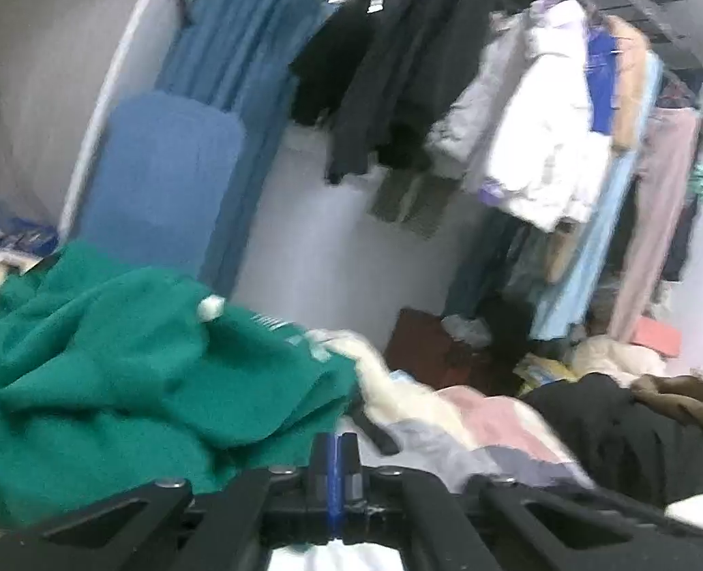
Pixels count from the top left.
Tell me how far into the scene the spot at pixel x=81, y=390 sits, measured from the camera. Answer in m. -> 0.27
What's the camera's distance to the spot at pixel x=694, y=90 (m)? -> 2.05
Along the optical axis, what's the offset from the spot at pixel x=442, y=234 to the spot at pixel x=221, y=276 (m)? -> -0.38
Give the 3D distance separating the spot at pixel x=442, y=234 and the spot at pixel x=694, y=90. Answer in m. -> 1.60
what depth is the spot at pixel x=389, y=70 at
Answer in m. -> 1.37
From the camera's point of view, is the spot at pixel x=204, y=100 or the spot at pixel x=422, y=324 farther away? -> spot at pixel x=422, y=324
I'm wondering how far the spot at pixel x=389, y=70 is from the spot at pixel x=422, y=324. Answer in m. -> 1.41
